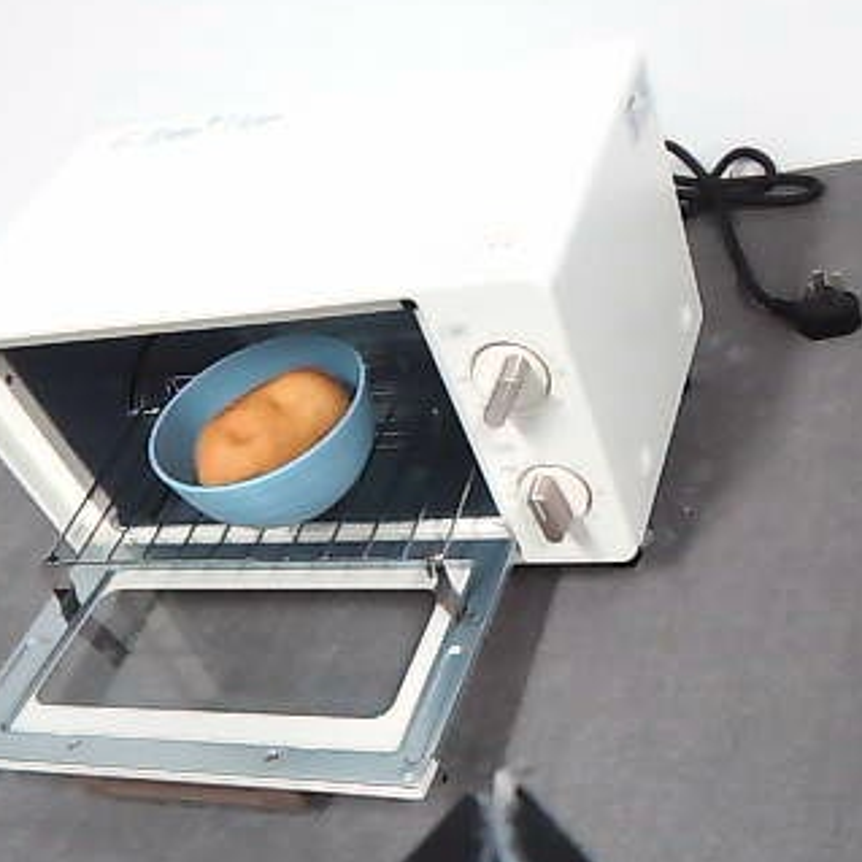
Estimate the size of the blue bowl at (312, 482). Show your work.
Actual size ≈ 12.4 cm
Edges: (152, 431), (374, 431)
Size in the image = 374 − 152 = 222 px
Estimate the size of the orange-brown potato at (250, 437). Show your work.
Actual size ≈ 9.1 cm
Edges: (195, 471), (338, 385)
Size in the image = √((338 − 195)² + (471 − 385)²) = 167 px
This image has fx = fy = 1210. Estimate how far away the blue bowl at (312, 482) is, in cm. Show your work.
Depth = focal length × actual size / size in the image = 1210 × 12.4 / 222 = 67.6 cm
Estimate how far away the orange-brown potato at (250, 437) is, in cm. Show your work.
Depth = focal length × actual size / size in the image = 1210 × 9.1 / 167 = 65.9 cm
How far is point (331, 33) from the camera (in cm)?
87.6
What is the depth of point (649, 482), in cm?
64.5
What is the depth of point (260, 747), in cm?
61.9
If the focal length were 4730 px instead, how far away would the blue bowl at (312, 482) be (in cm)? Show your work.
Depth = focal length × actual size / size in the image = 4730 × 12.4 / 222 = 264.2 cm
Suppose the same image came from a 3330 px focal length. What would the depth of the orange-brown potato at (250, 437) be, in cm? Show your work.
Depth = focal length × actual size / size in the image = 3330 × 9.1 / 167 = 181.5 cm
